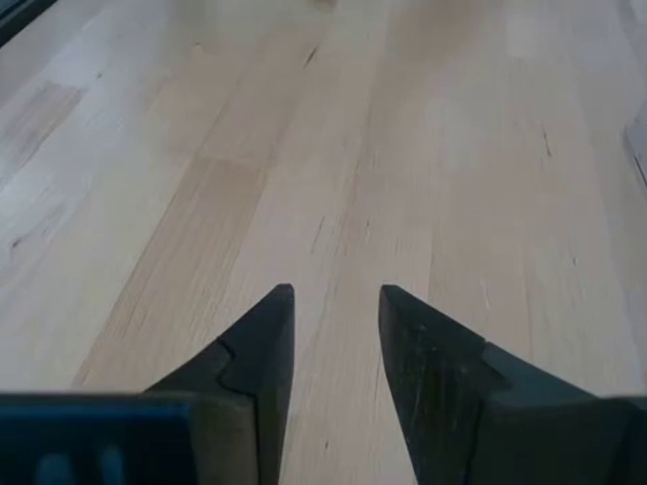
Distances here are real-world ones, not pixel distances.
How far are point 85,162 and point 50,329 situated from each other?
0.107m

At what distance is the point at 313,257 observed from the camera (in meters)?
0.218

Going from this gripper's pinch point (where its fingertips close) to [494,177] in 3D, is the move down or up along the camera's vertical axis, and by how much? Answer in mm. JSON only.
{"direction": "up", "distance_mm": 57}

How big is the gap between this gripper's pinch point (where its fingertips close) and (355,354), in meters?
0.086

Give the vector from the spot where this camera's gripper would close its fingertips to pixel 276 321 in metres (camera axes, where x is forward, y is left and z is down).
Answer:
(-0.028, 0.013, -0.004)

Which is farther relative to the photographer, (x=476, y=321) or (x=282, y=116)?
(x=282, y=116)

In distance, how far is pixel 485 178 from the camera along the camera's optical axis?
0.850 feet

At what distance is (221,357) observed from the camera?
0.067m

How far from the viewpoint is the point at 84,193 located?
23.4 cm

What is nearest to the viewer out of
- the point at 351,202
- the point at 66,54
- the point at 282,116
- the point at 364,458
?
the point at 364,458

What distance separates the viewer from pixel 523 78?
0.324 m

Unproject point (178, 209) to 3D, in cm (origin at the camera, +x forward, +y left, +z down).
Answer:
(23.1, 7.8, -1.8)

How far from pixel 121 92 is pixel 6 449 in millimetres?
303

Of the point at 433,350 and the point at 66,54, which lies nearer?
the point at 433,350

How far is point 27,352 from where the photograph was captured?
7.04 inches

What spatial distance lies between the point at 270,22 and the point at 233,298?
0.840 ft

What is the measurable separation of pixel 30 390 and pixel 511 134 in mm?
295

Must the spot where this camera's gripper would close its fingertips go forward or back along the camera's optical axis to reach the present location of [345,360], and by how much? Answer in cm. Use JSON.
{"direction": "forward", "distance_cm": 7.8}

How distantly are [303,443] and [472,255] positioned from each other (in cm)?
12.3

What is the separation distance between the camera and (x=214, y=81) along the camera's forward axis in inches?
11.89

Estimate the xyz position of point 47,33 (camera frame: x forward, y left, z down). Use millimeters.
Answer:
(328, 217, -165)

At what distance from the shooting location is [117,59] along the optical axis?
12.25 inches

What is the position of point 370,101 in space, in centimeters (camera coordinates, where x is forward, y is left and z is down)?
(29.7, -3.1, -9.5)

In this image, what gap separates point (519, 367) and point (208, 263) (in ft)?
0.551

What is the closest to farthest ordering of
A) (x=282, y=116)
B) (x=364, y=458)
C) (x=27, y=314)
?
(x=364, y=458)
(x=27, y=314)
(x=282, y=116)

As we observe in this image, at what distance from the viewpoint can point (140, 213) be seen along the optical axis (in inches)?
8.97

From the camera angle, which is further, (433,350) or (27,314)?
(27,314)
